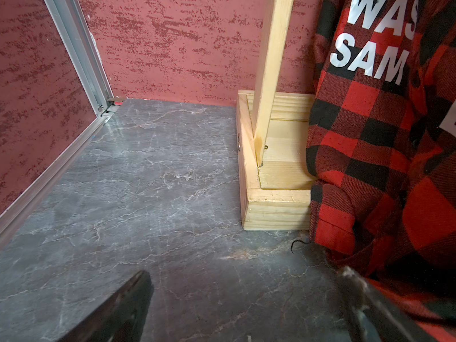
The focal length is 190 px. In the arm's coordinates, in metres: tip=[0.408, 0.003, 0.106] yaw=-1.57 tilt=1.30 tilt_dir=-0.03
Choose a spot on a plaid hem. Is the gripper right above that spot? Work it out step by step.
Plaid hem: at (417, 177)
Where the gripper would land: (233, 325)
Error right in the image: about 0.138 m
Error up in the image: about 0.072 m
Image right, in the arm's axes = (cos(yaw), sin(yaw)) = (cos(-1.57), sin(-1.57)) = (0.001, -1.000)
Image up, in the arm's axes = (-sin(yaw), cos(yaw)) = (1.000, 0.001)
Move = error right * image right + error up * image up = 0.138 * (0.001, -1.000) + 0.072 * (1.000, 0.001) = (0.072, -0.138) m
Goal = tip + move = (0.408, 0.003) + (0.072, -0.138) = (0.480, -0.135) m
Distance to move = sqrt(0.072^2 + (-0.138)^2) = 0.156 m
Lined up (within 0.02 m)? 0.156 >= 0.02, so no
